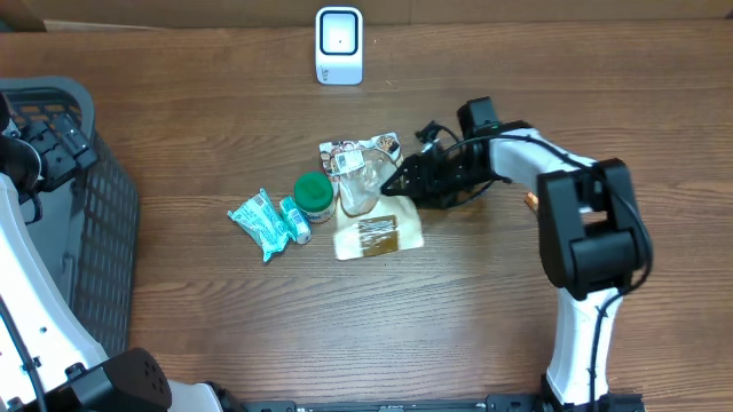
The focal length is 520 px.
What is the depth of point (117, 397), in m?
0.393
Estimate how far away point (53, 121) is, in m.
0.600
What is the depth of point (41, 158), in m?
0.558
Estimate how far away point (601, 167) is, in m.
0.550
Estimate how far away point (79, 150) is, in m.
0.599
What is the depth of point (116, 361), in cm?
40.9
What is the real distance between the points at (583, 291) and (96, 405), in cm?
46.7
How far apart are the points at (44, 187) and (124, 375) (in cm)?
27.8
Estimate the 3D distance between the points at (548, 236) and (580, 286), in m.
0.062
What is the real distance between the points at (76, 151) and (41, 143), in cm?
3.5
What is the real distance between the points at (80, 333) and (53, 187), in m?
0.242
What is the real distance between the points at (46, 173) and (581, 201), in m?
0.589
